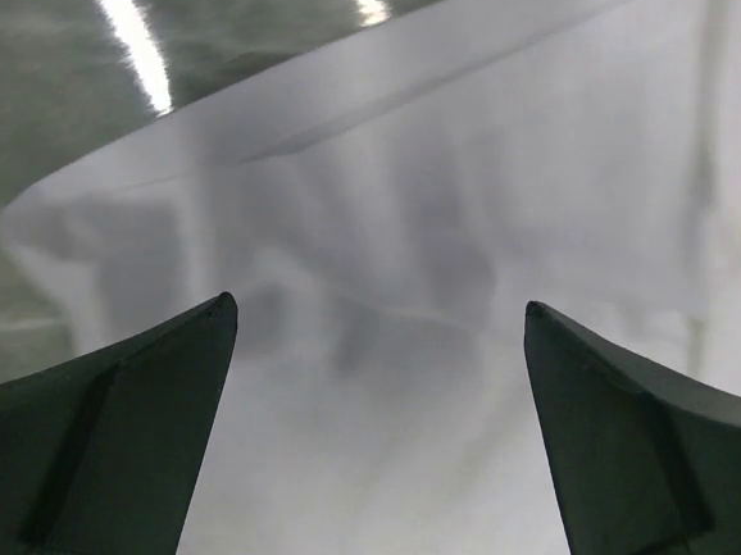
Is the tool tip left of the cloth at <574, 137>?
Yep
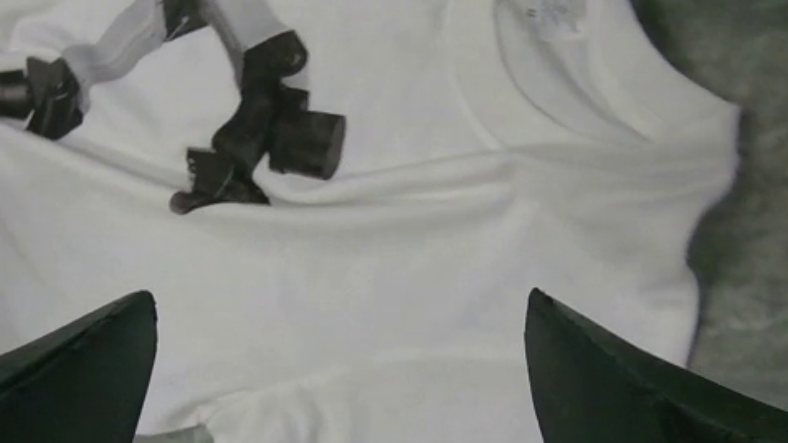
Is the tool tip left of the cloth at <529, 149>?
Yep
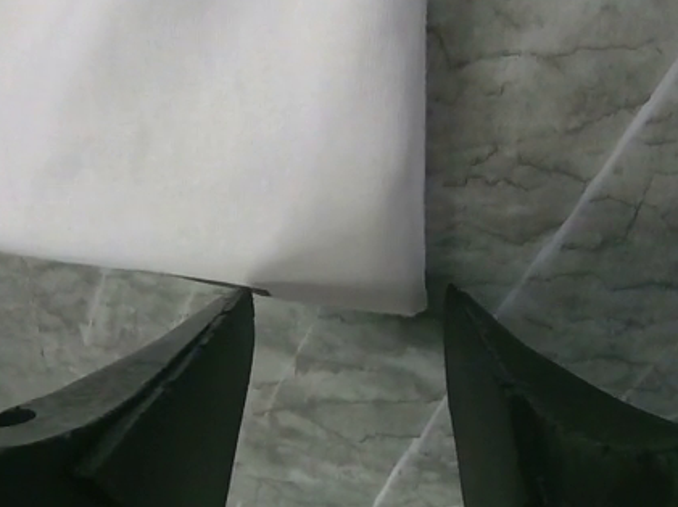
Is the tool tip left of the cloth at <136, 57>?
Nope
